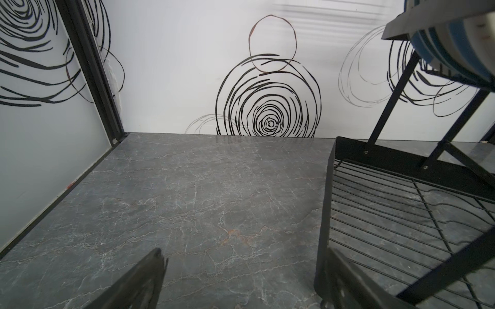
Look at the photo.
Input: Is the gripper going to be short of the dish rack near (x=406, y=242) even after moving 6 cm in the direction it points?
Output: yes
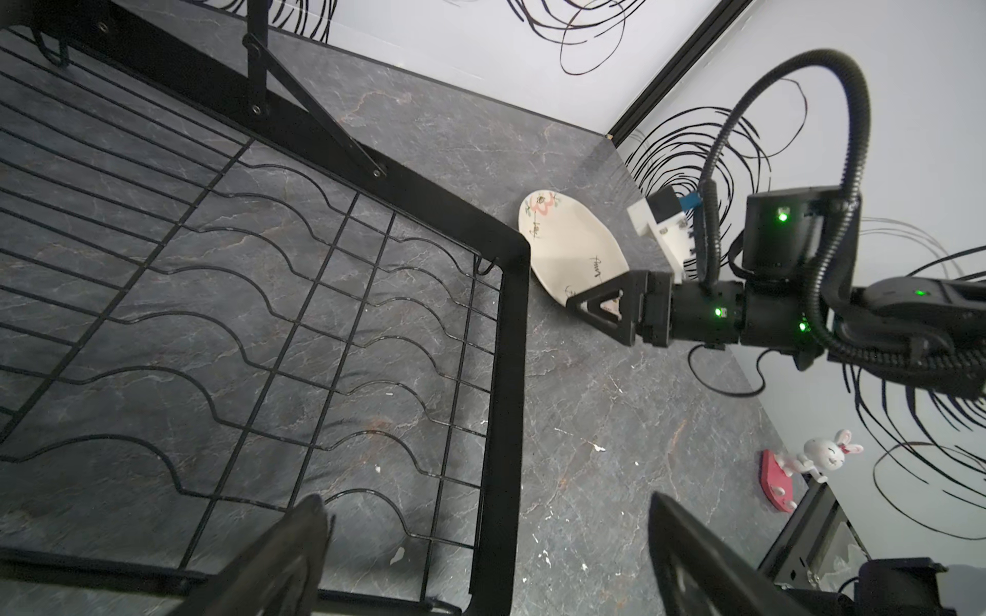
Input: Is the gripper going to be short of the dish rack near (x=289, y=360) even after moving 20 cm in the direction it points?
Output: no
